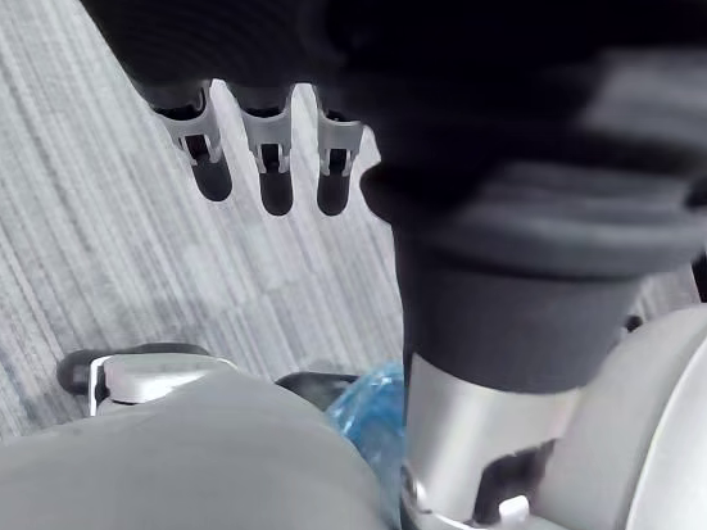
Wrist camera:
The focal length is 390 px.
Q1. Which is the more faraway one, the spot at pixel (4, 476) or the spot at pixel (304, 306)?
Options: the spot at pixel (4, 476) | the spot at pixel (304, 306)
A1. the spot at pixel (304, 306)

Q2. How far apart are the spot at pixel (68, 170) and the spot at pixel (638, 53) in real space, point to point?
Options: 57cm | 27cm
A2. 57cm

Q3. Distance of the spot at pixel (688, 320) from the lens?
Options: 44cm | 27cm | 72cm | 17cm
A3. 72cm

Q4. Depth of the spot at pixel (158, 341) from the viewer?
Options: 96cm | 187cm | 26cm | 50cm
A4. 50cm

